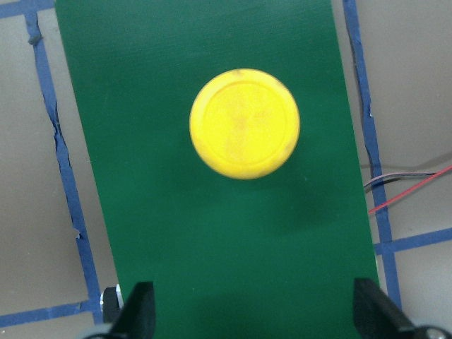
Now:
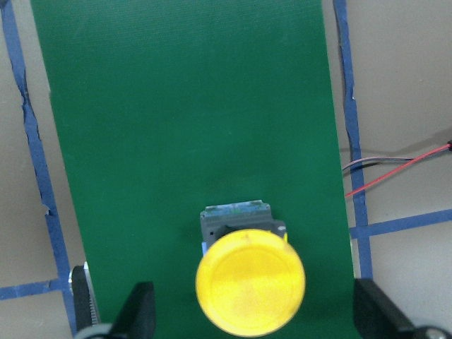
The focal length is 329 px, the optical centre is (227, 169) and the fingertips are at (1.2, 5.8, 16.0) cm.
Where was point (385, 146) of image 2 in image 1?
[406, 161]
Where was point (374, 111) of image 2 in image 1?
[393, 127]
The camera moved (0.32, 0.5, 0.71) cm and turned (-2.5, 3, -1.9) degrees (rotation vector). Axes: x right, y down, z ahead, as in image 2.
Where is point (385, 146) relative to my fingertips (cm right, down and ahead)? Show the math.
Same point in image 1: (406, 161)
Lens distortion: small
With the camera's turn undone = (406, 161) rotated by (2.5, -3, 1.9) degrees = (385, 153)
Shift in y = 153 - 146 = 7 px, too small to triangulate
Depth by eye ≈ 25.7 cm
Right of the camera = (x - centre x) × depth / focal length = (385 - 227) × 25.7 / 329 = 12.3 cm
Down from the camera = (y - centre y) × depth / focal length = (146 - 169) × 25.7 / 329 = -1.8 cm
Offset = (right, down, depth) - fingertips = (12.3, -1.8, 25.7) - (1.2, 5.8, 16.0) = (11.1, -7.6, 9.7) cm
Is that point where the fingertips would close? no
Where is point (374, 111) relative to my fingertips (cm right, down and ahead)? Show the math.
Same point in image 1: (393, 127)
Lens distortion: small
With the camera's turn undone = (393, 127) rotated by (2.5, -3, 1.9) degrees = (374, 119)
Shift in y = 119 - 111 = 8 px, too small to triangulate
Depth by eye ≈ 25.3 cm
Right of the camera = (x - centre x) × depth / focal length = (374 - 227) × 25.3 / 329 = 11.3 cm
Down from the camera = (y - centre y) × depth / focal length = (111 - 169) × 25.3 / 329 = -4.5 cm
Offset = (right, down, depth) - fingertips = (11.3, -4.5, 25.3) - (1.2, 5.8, 16.0) = (10.1, -10.3, 9.3) cm
Is that point where the fingertips would close? no
